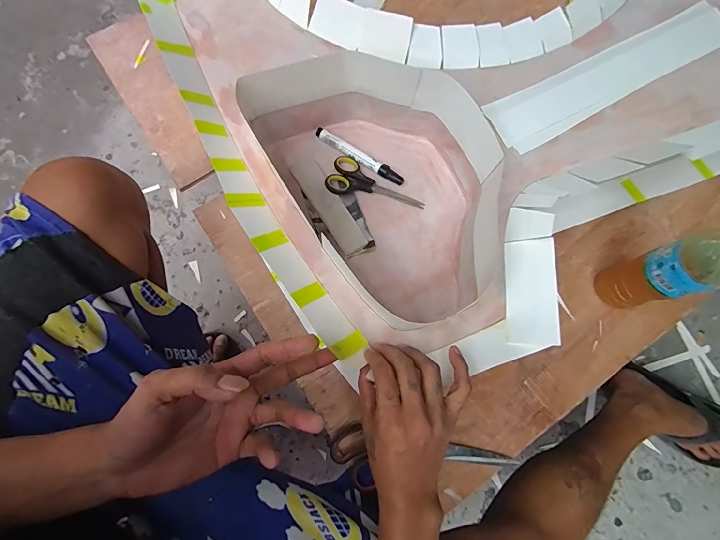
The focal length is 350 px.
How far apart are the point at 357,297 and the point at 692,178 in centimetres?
59.7

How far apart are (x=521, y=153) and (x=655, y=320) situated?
32.9 cm

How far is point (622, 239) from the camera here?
0.55 metres

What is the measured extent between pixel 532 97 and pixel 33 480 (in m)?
0.61

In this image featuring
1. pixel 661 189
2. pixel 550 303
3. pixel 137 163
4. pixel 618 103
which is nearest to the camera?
pixel 550 303

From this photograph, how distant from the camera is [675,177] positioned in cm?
57.5

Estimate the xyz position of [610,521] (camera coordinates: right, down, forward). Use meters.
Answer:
(0.469, 0.470, 0.664)

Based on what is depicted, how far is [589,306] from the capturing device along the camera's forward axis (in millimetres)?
518

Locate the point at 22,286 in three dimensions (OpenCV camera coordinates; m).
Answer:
(-0.332, 0.016, 0.350)

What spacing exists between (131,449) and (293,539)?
209mm

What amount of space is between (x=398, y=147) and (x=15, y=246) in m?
0.46

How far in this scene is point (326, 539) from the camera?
36.4cm

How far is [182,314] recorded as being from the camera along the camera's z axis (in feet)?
1.47

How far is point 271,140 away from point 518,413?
1.673ft

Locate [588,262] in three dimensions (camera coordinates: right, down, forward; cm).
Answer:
(34.4, -1.2, 53.5)

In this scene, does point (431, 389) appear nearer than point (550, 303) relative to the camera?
Yes

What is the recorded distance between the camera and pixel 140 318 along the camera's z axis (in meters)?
0.40

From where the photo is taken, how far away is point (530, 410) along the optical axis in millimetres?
481

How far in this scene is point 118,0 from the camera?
0.97m

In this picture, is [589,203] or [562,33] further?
[589,203]

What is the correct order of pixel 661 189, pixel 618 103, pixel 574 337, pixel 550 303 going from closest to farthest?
pixel 550 303 → pixel 618 103 → pixel 574 337 → pixel 661 189

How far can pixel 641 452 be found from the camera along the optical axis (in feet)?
2.27

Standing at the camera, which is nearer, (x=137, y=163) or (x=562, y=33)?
(x=562, y=33)
